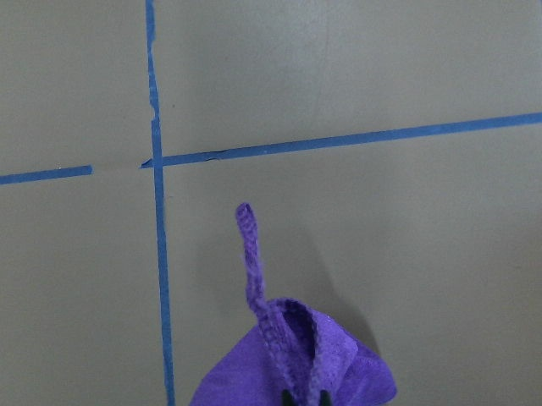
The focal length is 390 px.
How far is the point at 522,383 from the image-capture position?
1.167ft

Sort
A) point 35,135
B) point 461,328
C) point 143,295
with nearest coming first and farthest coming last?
point 461,328, point 143,295, point 35,135

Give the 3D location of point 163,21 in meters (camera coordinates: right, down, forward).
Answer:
(-0.117, -0.194, 0.421)

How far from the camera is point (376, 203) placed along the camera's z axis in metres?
0.38

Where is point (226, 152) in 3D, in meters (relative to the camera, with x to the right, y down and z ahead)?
(-0.047, -0.050, 0.402)

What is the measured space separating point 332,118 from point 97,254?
278 millimetres

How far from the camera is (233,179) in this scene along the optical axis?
0.40m

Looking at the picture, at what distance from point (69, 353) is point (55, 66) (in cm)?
30.7

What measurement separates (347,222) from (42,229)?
1.046 ft

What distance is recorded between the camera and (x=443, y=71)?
387mm

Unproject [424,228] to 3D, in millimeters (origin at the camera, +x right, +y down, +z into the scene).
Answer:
(147, 26, 376)

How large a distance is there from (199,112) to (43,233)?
209 millimetres

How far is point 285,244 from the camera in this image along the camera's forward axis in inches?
15.27

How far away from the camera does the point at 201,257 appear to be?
395mm

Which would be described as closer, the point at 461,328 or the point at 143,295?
the point at 461,328

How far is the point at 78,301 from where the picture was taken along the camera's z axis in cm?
40.4

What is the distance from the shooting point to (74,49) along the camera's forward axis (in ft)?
1.40

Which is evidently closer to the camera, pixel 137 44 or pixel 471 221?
pixel 471 221

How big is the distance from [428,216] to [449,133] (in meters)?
0.08

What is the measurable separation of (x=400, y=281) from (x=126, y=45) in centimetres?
37.5

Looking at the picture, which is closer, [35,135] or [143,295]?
[143,295]

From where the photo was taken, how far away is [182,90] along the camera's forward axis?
41.2 centimetres

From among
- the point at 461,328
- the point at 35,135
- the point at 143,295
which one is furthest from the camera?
the point at 35,135
